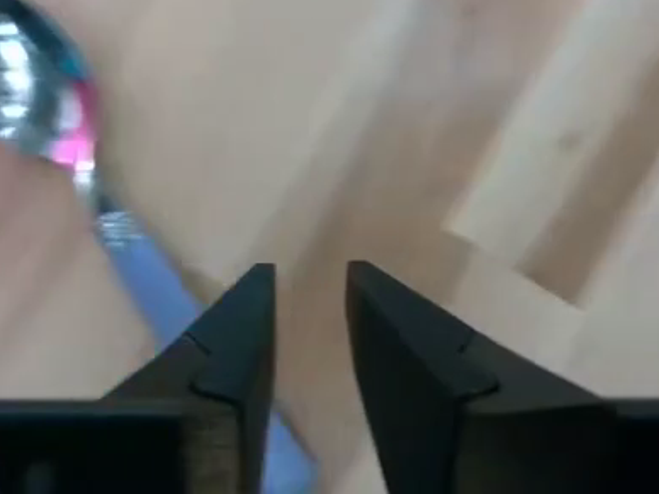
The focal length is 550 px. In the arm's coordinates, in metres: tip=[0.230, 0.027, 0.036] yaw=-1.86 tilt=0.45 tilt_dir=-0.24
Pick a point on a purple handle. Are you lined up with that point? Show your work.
Purple handle: at (155, 287)
Where the gripper would land: (307, 277)
Error right in the image ≈ -0.042 m
Error up in the image ≈ -0.002 m
Image right, in the arm's axes = (cos(yaw), sin(yaw)) = (cos(-1.86), sin(-1.86)) = (-0.285, -0.958)
Image up, in the arm's axes = (-sin(yaw), cos(yaw)) = (0.958, -0.285)
Move = error right × image right + error up × image up = -0.042 × (-0.285, -0.958) + (-0.002) × (0.958, -0.285) = (0.010, 0.041) m
Target = tip + move = (0.230, 0.027) + (0.010, 0.041) = (0.240, 0.068) m
Length of the move = √(0.010² + 0.041²) = 0.042 m
Lined up (within 0.02 m)? 0.042 ≥ 0.02, so no
